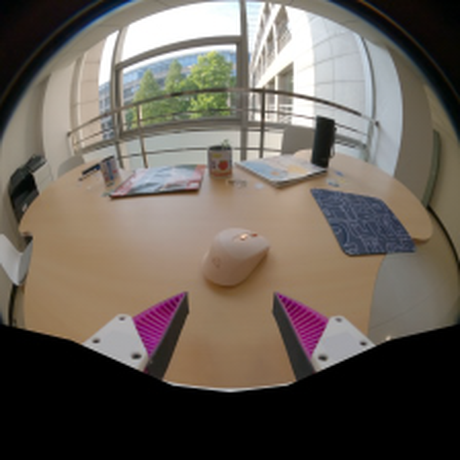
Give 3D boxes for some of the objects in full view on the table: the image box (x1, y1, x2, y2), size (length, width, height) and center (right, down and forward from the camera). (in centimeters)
1. beige computer mouse: [203, 228, 269, 285]; [9.4, 6.4, 3.9]; [0.6, 3.7, 25.5] cm

